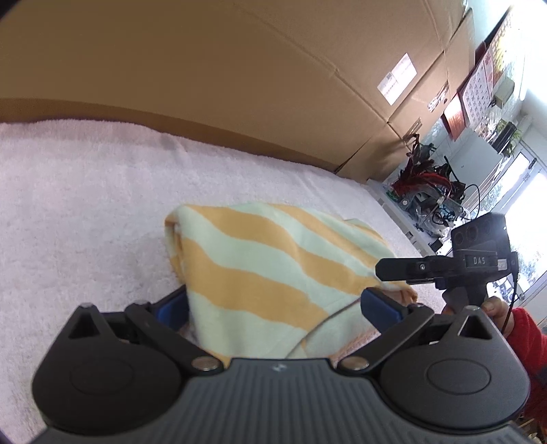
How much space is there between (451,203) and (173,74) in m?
0.663

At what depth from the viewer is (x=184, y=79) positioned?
0.207 metres

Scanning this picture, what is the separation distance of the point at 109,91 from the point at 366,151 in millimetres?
483

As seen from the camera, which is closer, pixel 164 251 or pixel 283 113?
pixel 164 251

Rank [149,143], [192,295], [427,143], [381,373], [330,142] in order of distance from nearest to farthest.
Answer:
1. [381,373]
2. [192,295]
3. [149,143]
4. [330,142]
5. [427,143]

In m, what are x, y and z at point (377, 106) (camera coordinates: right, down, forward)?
(0.168, -0.218, 0.389)

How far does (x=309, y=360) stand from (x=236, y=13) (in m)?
0.259

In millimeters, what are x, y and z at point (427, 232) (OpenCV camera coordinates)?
(400, 7, 622)

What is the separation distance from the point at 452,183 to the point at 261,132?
0.891m

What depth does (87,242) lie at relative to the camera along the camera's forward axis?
0.408 ft

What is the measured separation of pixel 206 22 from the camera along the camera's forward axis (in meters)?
0.163

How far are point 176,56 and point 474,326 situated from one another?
0.927 ft

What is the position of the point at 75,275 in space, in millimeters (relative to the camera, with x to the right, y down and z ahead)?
(-117, 25, 107)

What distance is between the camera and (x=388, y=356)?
0.063 m

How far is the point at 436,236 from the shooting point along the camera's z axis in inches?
24.26

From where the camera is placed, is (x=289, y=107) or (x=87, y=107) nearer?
(x=87, y=107)

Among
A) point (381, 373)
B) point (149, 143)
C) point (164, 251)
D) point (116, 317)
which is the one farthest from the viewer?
point (149, 143)

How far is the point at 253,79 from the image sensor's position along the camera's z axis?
244 mm

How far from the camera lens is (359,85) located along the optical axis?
12.78 inches

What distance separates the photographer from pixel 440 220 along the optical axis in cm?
60.7

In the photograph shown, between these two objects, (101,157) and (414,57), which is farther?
(414,57)

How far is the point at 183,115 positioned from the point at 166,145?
0.130ft

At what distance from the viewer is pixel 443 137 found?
791 mm
